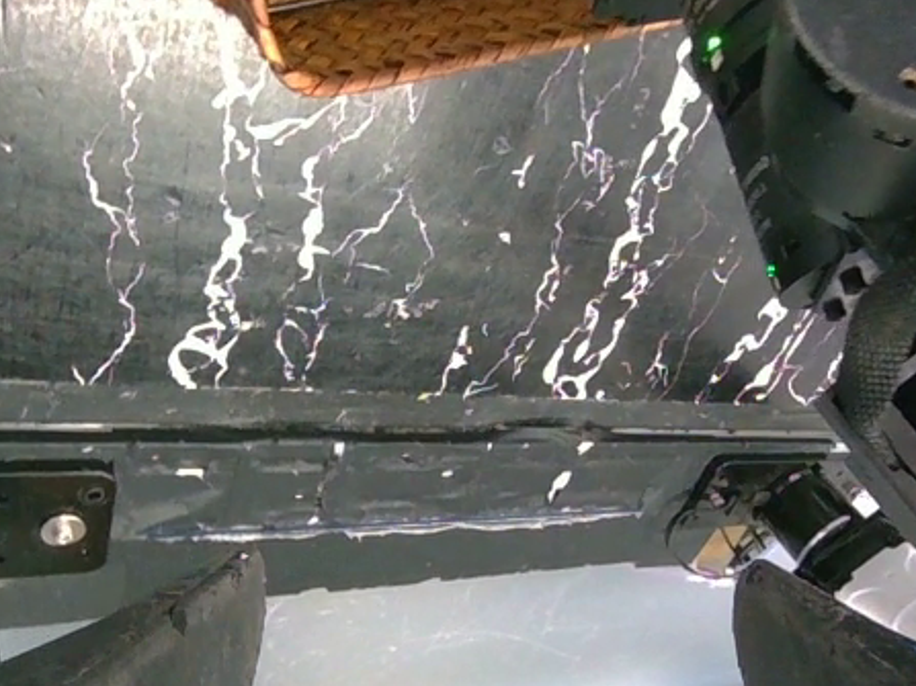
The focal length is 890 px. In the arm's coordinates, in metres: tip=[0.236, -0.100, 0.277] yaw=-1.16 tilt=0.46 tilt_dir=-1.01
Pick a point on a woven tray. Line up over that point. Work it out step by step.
Woven tray: pixel (359, 27)
Where the gripper would land: (177, 35)
Offset right in the image ≈ 0.050 m
Offset up in the image ≈ 0.013 m
Image right, in the arm's axes = (cos(yaw), sin(yaw)) = (cos(-1.16), sin(-1.16)) = (0.399, -0.917)
Image up, in the arm's axes = (-sin(yaw), cos(yaw)) = (0.917, 0.399)
Move = offset right × image right + offset up × image up = 0.050 × (0.399, -0.917) + 0.013 × (0.917, 0.399) = (0.032, -0.041) m
Target = tip + move = (0.236, -0.100) + (0.032, -0.041) = (0.268, -0.141) m
Distance to move = √(0.032² + (-0.041)²) = 0.052 m
Lined up before the move (within 0.02 m)? 0.052 ≥ 0.02, so no
